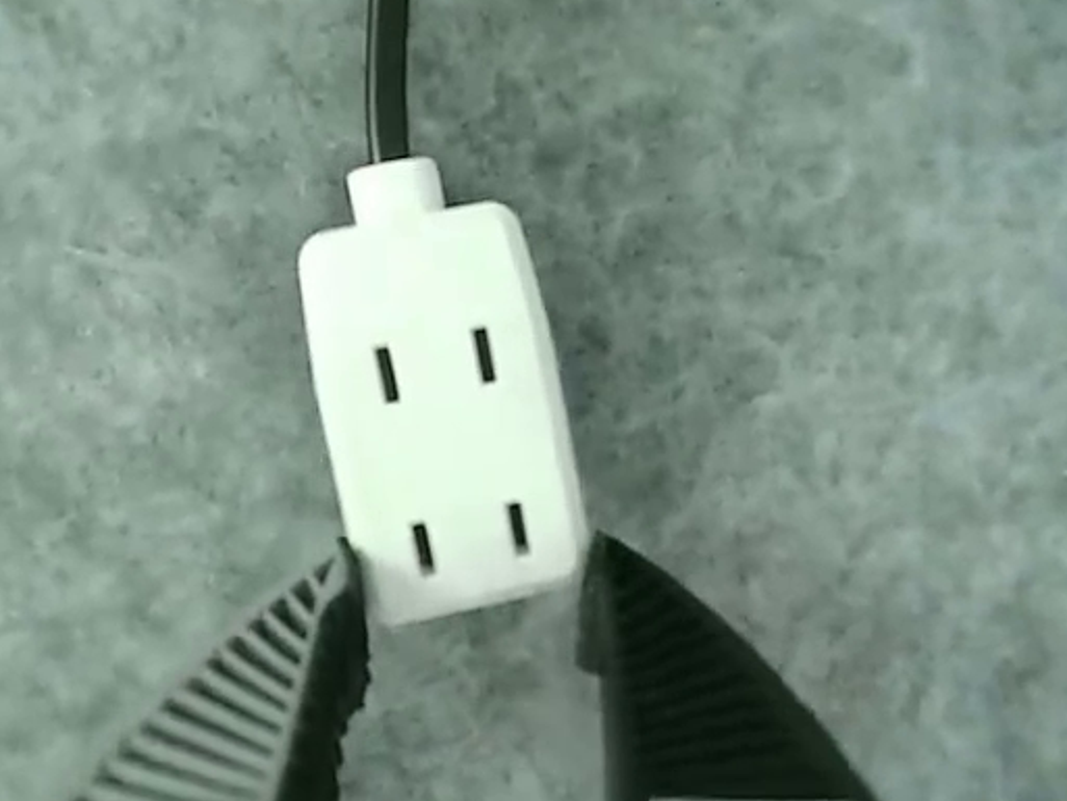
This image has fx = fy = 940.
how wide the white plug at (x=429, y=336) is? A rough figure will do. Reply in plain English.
About 29mm.
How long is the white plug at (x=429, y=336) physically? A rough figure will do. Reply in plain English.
About 57mm.
